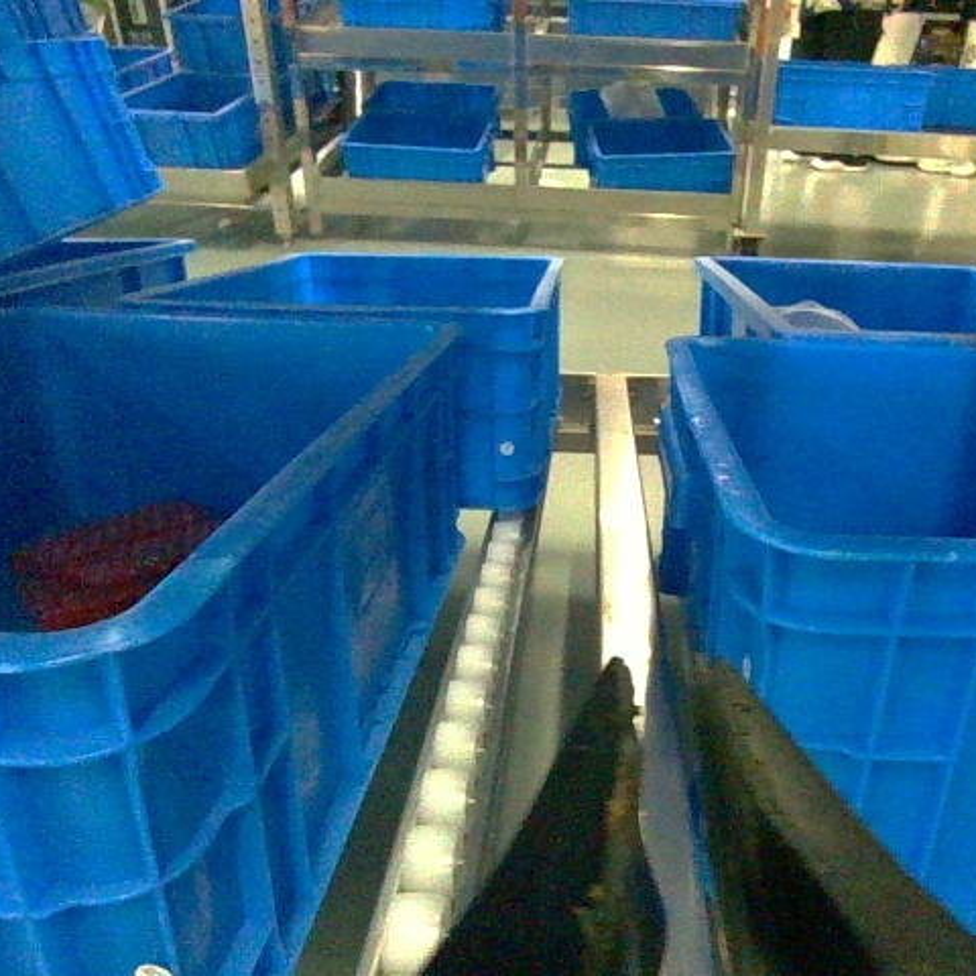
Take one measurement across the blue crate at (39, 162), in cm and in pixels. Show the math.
Real size ≈ 18.6 cm
Edges: (31, 46), (45, 241)
Size in the image = √((45 − 31)² + (241 − 46)²) = 196 px
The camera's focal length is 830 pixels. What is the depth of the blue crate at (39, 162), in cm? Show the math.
Distance from the camera = focal length × real size ÷ size in the image = 830 × 18.6 ÷ 196 = 78.8 cm
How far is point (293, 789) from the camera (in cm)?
27.8
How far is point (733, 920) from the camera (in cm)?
8.2
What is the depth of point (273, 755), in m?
0.260
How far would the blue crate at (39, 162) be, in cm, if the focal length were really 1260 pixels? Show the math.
Distance from the camera = focal length × real size ÷ size in the image = 1260 × 18.6 ÷ 196 = 119.6 cm
